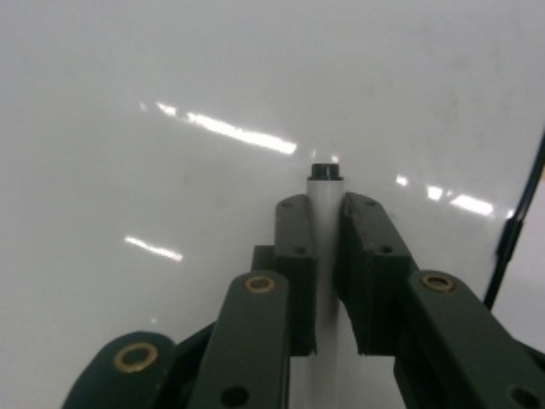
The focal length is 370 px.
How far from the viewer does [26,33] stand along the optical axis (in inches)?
5.56

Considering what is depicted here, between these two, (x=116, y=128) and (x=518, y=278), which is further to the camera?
(x=518, y=278)

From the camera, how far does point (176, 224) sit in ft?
0.420

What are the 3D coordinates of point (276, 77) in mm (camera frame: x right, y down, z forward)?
(2, -42, 123)

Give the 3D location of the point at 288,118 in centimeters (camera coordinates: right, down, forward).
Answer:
(0.5, -2.8, 12.2)

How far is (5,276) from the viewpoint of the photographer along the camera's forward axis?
13.8 centimetres

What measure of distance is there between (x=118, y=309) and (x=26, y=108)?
3.19 inches

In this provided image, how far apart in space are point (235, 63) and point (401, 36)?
0.054m

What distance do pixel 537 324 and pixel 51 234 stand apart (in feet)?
0.887

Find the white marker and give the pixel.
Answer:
(324, 183)

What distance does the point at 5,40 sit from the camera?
14.3 centimetres

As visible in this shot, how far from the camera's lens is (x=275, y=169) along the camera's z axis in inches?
4.76

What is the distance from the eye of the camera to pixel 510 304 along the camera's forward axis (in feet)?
0.763

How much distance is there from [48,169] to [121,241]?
0.127 feet

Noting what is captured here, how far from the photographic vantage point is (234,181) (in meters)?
0.125

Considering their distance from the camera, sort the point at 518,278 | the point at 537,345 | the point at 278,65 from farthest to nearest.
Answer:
the point at 518,278, the point at 537,345, the point at 278,65

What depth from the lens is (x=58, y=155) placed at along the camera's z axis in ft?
0.448

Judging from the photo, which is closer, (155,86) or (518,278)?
(155,86)
